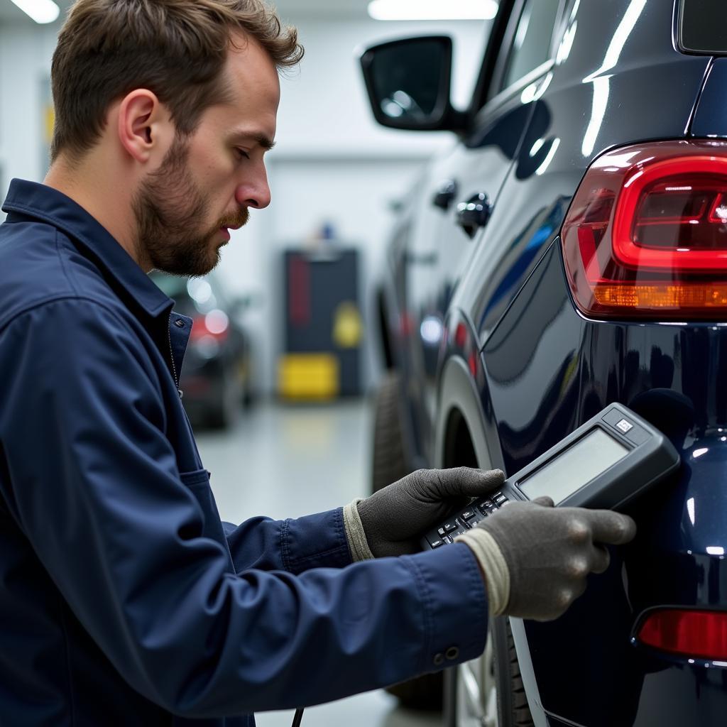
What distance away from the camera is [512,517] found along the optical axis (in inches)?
37.7

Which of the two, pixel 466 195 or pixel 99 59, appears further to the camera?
pixel 466 195

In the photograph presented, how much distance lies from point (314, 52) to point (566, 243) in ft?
30.7

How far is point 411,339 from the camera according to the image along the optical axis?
2.29 m

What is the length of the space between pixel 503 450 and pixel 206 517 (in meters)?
0.39

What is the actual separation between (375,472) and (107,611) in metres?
1.96

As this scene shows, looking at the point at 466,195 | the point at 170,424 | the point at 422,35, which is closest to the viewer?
the point at 170,424

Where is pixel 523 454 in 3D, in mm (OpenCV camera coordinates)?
(198, 113, 1156)

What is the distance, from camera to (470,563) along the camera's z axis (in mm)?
916

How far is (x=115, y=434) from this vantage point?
831mm

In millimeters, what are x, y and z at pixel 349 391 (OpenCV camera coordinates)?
(-144, 292, 9750)

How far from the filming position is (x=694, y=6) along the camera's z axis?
3.57 feet

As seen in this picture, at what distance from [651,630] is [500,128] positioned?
3.16 feet

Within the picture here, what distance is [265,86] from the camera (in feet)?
3.56

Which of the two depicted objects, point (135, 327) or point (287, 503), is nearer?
point (135, 327)

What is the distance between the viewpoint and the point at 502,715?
129 centimetres

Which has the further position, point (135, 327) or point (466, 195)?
point (466, 195)

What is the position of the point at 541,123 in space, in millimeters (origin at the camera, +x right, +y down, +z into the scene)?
(249, -337, 1312)

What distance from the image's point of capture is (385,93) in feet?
7.54

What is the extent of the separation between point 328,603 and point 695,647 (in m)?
0.38

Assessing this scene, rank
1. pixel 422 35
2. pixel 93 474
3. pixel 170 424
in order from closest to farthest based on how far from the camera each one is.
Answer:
1. pixel 93 474
2. pixel 170 424
3. pixel 422 35

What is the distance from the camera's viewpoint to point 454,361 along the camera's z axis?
59.4 inches

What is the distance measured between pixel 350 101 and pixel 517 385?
30.3 ft
